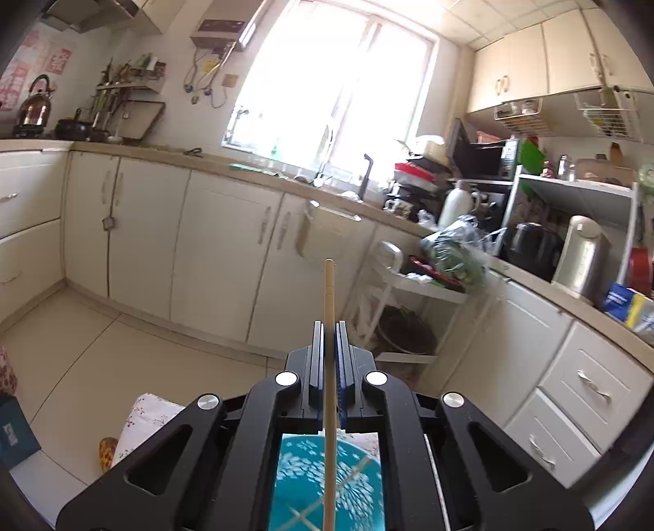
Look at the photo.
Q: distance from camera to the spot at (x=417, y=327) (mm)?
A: 960 mm
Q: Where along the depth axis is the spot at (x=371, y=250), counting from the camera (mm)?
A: 961 mm
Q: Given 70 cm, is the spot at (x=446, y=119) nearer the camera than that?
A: nope
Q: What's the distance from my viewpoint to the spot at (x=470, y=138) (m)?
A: 1.25 m
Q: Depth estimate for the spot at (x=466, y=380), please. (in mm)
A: 727 mm
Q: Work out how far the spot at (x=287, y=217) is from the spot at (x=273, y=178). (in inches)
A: 6 in
